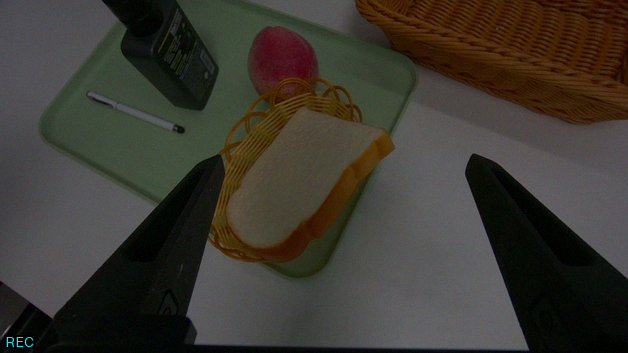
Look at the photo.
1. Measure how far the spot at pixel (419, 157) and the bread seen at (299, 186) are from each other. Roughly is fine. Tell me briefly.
About 14 cm apart.
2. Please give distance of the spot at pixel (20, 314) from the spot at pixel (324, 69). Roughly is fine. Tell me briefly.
Around 50 cm, point to point.
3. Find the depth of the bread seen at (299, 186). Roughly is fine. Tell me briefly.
It's roughly 25 cm from the lens.
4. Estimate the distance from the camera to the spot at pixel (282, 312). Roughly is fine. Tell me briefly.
Its depth is about 29 cm.
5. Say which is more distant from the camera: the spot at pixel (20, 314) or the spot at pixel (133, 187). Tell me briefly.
The spot at pixel (20, 314) is further.
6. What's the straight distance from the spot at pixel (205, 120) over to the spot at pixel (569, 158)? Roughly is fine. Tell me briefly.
I'd say 38 cm.
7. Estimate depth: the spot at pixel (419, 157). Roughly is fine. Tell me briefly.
That's 33 cm.
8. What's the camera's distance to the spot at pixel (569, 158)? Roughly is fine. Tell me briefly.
I'd say 31 cm.
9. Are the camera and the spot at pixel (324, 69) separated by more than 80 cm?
No
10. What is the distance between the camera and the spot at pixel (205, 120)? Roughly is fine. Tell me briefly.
It's about 36 cm away.
